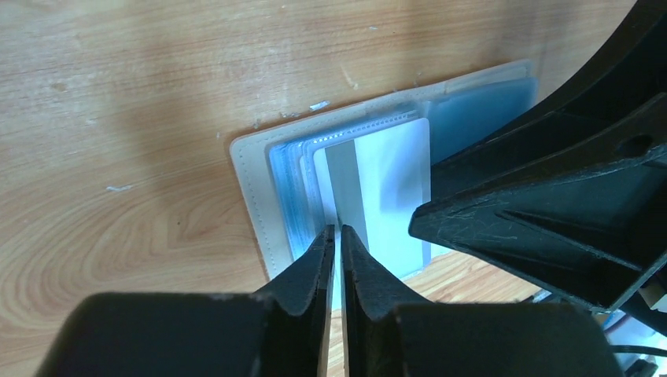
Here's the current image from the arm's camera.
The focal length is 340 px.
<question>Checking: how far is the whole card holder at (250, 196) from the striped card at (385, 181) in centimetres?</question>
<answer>5.9</answer>
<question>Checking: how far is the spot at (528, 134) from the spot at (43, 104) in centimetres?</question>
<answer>17.4</answer>
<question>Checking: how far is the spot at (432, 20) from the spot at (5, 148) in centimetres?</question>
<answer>15.9</answer>
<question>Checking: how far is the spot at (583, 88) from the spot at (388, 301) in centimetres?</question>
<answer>12.4</answer>
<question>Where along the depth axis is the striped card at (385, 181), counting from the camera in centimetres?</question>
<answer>15.4</answer>
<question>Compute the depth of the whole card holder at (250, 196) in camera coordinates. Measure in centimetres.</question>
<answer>13.9</answer>
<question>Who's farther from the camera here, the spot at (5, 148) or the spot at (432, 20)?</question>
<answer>spot at (432, 20)</answer>
